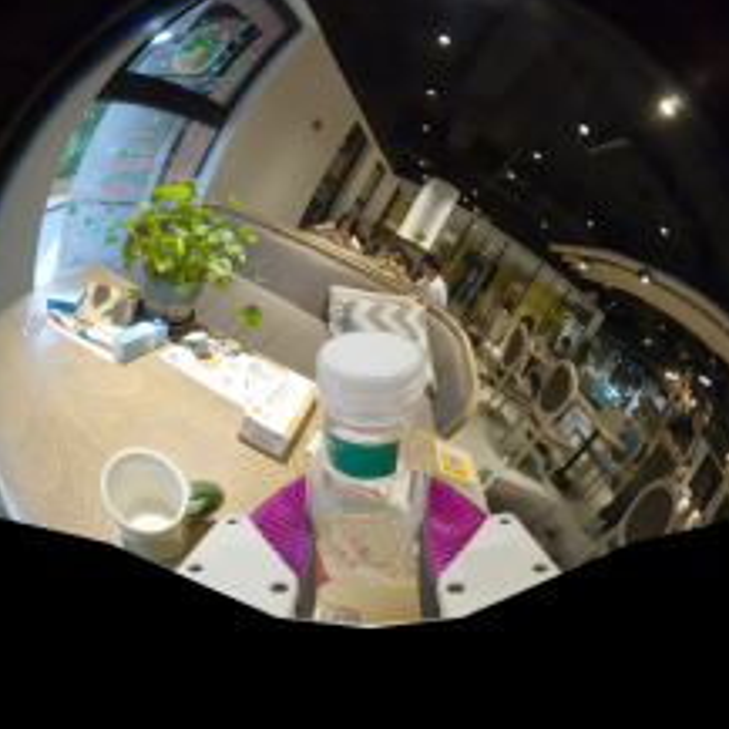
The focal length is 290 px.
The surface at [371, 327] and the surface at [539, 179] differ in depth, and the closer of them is the surface at [371, 327].
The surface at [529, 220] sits 15 ft from the camera.
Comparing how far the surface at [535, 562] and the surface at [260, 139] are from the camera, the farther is the surface at [260, 139].
